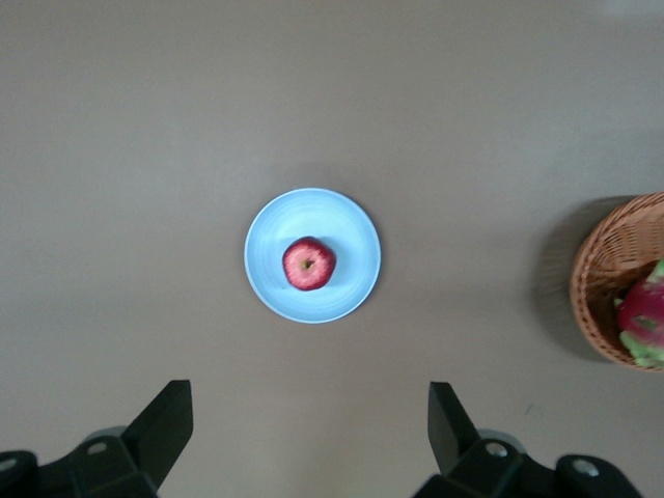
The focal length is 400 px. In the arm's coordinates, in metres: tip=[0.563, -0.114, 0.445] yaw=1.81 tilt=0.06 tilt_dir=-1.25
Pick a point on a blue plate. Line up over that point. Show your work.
Blue plate: pixel (319, 213)
Where the gripper would land: (346, 267)
Offset right in the image ≈ -0.039 m
Offset up in the image ≈ 0.082 m
Image right, in the arm's axes = (cos(yaw), sin(yaw)) = (cos(1.81), sin(1.81)) = (-0.237, 0.972)
Image up, in the arm's axes = (-sin(yaw), cos(yaw)) = (-0.972, -0.237)
Move = offset right × image right + offset up × image up = -0.039 × (-0.237, 0.972) + 0.082 × (-0.972, -0.237) = (-0.070, -0.057) m
New position = tip + move = (0.563, -0.114) + (-0.070, -0.057) = (0.493, -0.171) m
Length of the move = √((-0.070)² + (-0.057)²) = 0.090 m
Lined up before the move (within 0.02 m)? 0.090 ≥ 0.02, so no
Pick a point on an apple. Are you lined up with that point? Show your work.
Apple: pixel (309, 261)
Where the gripper would land: (346, 267)
Offset right in the image ≈ -0.045 m
Offset up in the image ≈ 0.017 m
Image right, in the arm's axes = (cos(yaw), sin(yaw)) = (cos(1.81), sin(1.81)) = (-0.237, 0.972)
Image up, in the arm's axes = (-sin(yaw), cos(yaw)) = (-0.972, -0.237)
Move = offset right × image right + offset up × image up = -0.045 × (-0.237, 0.972) + 0.017 × (-0.972, -0.237) = (-0.006, -0.048) m
New position = tip + move = (0.563, -0.114) + (-0.006, -0.048) = (0.557, -0.162) m
Length of the move = √((-0.006)² + (-0.048)²) = 0.048 m
Lined up (within 0.02 m)? 0.048 ≥ 0.02, so no
